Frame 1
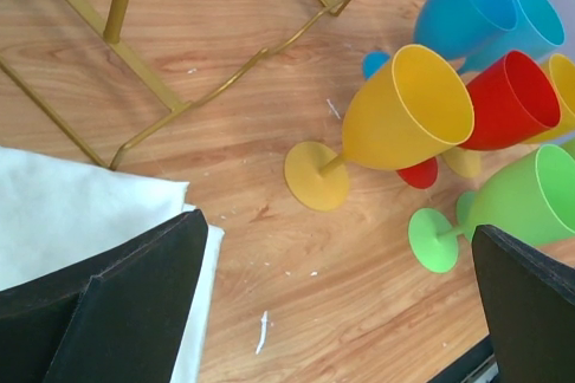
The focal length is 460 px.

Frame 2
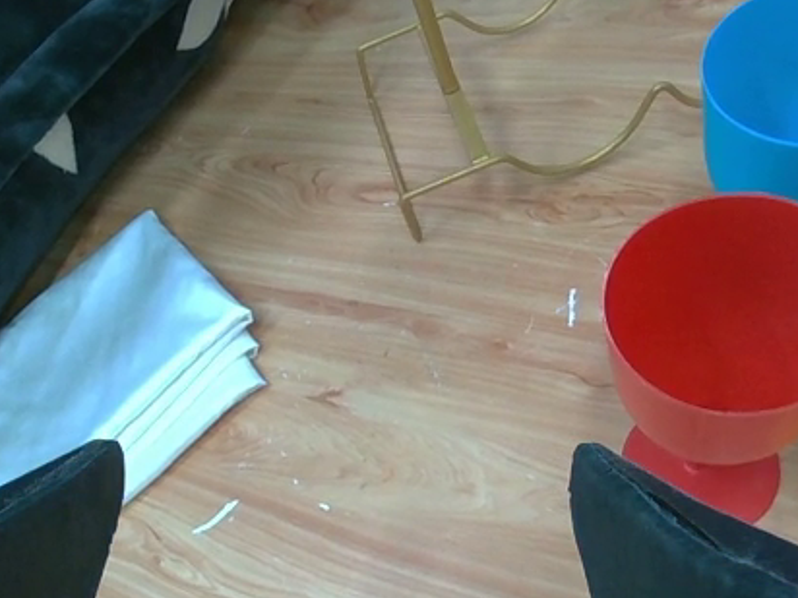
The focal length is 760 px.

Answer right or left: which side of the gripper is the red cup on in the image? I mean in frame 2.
right
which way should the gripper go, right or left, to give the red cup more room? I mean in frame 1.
left
